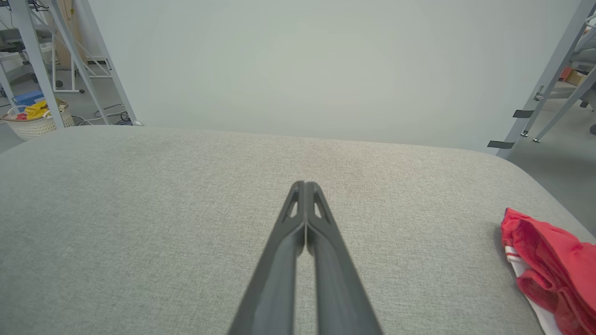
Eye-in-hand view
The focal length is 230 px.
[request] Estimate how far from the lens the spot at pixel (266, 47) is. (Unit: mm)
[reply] Approximately 589 mm.
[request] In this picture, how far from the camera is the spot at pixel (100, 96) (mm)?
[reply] Somewhere near 1845 mm.
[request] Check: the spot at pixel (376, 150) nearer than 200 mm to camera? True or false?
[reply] false
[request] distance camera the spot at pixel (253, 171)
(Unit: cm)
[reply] Around 36.2 cm.
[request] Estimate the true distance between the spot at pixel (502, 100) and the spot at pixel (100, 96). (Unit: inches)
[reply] I get 100.0 in.
